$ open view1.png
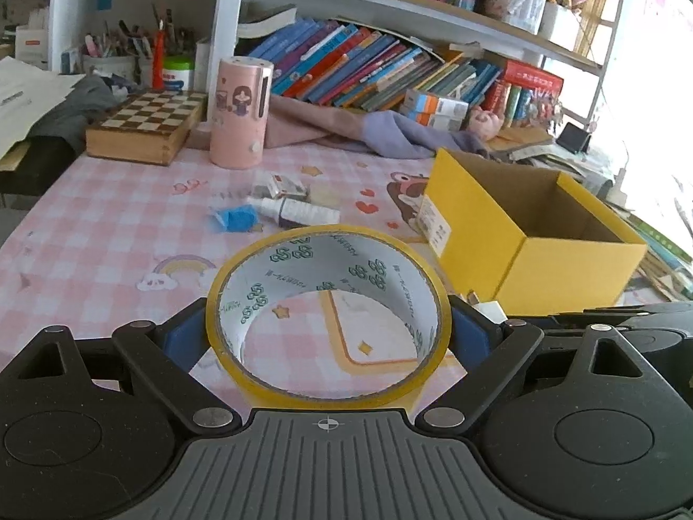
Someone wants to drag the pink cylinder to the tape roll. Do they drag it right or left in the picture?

right

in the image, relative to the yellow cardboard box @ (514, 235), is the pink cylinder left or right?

left

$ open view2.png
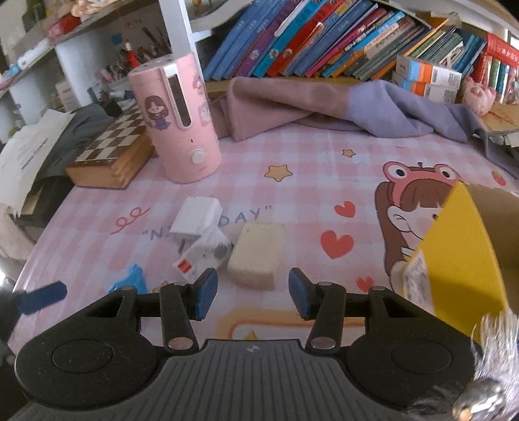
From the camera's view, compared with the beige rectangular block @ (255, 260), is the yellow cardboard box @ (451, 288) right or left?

right

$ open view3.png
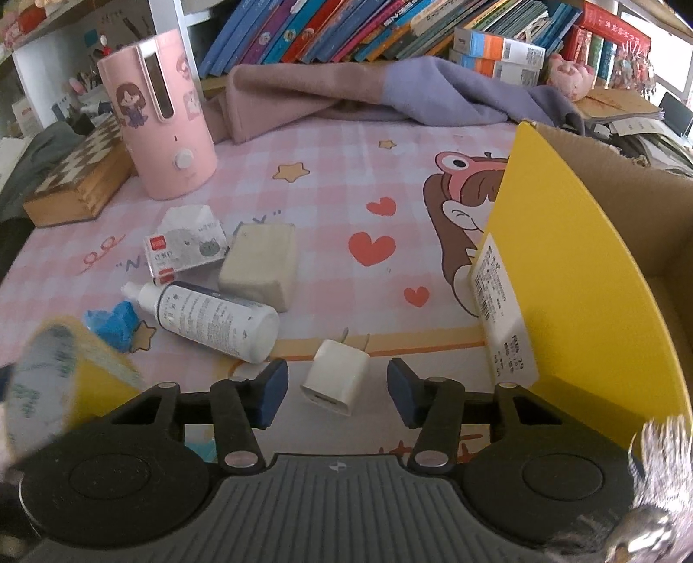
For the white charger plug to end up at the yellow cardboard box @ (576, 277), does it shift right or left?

right

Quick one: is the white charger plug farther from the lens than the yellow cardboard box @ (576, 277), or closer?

farther

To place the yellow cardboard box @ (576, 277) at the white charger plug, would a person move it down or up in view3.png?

down

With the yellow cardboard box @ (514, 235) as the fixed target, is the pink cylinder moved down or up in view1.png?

down

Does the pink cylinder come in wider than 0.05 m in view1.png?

yep

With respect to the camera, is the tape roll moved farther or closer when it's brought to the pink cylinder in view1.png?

farther

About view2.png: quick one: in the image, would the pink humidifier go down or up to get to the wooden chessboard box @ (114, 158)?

down

